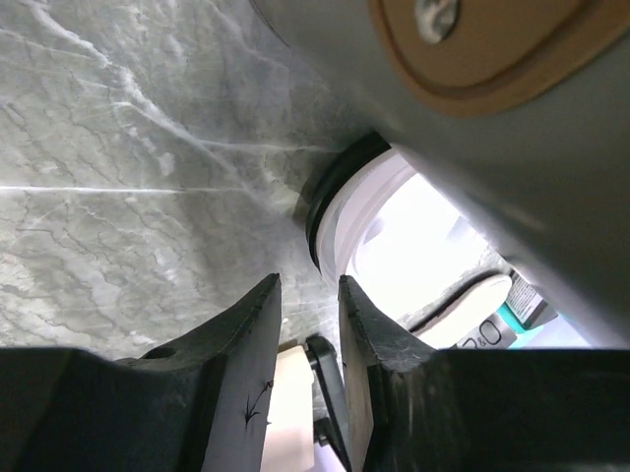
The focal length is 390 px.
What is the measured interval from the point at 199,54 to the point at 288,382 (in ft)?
0.672

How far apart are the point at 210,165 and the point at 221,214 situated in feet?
0.084

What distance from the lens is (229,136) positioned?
0.136 meters

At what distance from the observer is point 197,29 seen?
107 millimetres

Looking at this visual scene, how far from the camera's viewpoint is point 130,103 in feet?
0.372

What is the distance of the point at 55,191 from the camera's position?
12.1 cm

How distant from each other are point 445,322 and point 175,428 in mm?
329

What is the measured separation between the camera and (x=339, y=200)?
0.513 feet

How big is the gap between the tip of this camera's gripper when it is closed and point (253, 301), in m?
0.041

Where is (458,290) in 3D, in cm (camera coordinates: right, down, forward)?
(12.2, 5.1, 34.8)

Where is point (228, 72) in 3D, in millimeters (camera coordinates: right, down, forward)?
(-29, -50, 120)

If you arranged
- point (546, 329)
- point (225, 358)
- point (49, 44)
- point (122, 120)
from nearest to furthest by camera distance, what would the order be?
point (225, 358), point (49, 44), point (122, 120), point (546, 329)

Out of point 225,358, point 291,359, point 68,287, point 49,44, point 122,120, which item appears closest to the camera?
point 225,358

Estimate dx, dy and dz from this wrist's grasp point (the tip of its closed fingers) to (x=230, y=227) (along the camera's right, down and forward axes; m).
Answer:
(-0.034, -0.021, 0.018)

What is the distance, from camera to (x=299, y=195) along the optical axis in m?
0.172

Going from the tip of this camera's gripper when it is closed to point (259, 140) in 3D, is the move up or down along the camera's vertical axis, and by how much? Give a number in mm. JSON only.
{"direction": "up", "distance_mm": 53}

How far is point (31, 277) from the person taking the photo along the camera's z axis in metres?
0.139

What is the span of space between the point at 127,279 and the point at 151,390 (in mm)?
132

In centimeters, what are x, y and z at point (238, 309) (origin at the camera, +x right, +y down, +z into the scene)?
(-2.3, 2.0, 10.5)

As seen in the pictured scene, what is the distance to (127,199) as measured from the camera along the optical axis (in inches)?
5.30

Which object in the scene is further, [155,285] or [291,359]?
[291,359]

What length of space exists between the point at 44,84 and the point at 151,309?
0.362ft

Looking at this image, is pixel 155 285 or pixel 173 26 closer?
pixel 173 26

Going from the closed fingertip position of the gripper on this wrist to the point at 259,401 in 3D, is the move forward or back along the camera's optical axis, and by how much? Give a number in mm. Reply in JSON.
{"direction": "back", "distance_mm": 51}

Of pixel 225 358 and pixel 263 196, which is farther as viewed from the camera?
pixel 263 196

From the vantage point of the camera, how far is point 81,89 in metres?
0.105

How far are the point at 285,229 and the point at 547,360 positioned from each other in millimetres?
157
